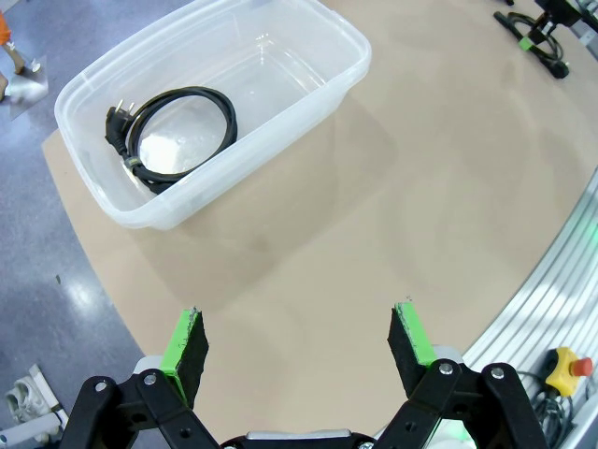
What's the z-distance of the surface at <193, 204> from the camera? Answer in cm.
36 centimetres.
At what distance from the camera does the surface at <135, 117> appear? Answer in cm.
38 centimetres.
For this image, is the surface at <238, 39> less than 22 centimetres away from the camera? (Y/N)
N.
What is the distance between the camera and the surface at <228, 347>? Answer in cm.
36 centimetres.
Looking at this photo, is the surface at <36, 309> or the surface at <350, 286> farther from where the picture was taken?
The surface at <36, 309>.
What's the as-the-crow-flies distance from the surface at <36, 309> to the surface at <228, 347>? Answer in cm.
136 centimetres.
Along the viewing direction, how far away is the surface at <501, 323>? Answer in cm.
54 centimetres.
